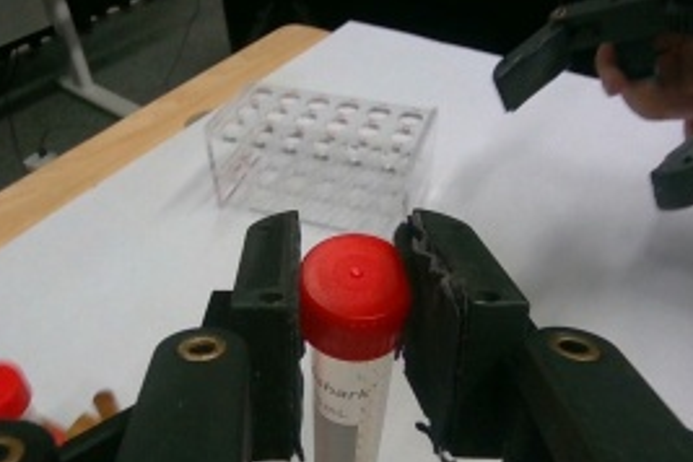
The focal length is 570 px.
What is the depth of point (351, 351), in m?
0.091
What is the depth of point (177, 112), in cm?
61.0
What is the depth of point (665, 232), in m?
0.407
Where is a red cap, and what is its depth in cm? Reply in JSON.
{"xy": [356, 297], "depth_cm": 8.8}
